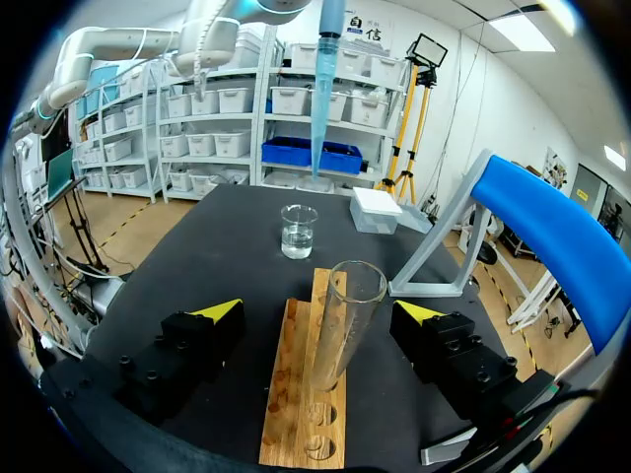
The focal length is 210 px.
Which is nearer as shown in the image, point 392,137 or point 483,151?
point 483,151

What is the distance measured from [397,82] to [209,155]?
5.989 ft

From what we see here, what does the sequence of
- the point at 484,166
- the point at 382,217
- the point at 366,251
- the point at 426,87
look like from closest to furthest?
the point at 484,166, the point at 366,251, the point at 382,217, the point at 426,87

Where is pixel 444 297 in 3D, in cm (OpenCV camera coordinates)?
(23.9, 12.9, 33.4)

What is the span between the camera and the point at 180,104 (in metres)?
1.414

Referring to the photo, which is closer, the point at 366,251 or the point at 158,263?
the point at 158,263

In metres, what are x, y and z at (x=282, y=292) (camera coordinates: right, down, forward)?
(-0.059, 0.097, 0.315)

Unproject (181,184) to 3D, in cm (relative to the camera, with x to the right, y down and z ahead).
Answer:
(-151.8, -50.2, 189.0)

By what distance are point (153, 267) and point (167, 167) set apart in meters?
2.351

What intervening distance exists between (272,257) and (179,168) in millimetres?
2440

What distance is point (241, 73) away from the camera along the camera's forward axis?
1277 millimetres

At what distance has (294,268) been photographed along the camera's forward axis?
0.364 metres

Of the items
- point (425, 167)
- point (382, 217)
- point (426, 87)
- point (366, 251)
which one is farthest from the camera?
point (425, 167)

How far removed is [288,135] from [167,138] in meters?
1.320

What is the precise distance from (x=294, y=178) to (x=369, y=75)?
1257mm

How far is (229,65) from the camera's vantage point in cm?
124.3

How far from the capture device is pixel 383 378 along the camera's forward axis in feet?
0.674

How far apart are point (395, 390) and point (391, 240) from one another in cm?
34.6

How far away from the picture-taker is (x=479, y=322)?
27.7 cm

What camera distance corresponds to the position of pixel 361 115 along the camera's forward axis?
4.734 ft

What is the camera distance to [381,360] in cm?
23.0

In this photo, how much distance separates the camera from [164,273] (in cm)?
29.0

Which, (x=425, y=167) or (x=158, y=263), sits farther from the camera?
(x=425, y=167)
